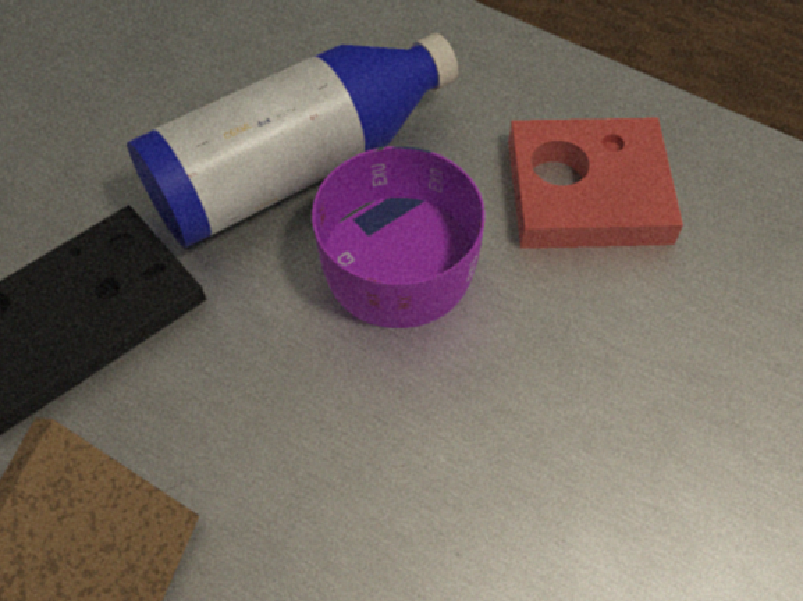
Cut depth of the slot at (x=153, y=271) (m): 0.007
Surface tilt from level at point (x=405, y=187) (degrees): 85
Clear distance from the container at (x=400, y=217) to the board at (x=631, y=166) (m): 0.026
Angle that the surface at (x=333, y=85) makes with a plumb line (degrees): 72
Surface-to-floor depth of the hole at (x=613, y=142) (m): 0.007
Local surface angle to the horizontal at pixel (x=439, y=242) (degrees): 0
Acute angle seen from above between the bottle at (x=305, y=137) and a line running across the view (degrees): 34
